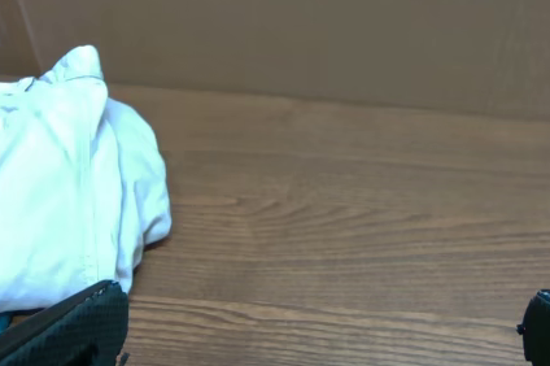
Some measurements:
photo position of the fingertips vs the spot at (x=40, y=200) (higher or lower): lower
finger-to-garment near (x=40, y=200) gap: 26 centimetres
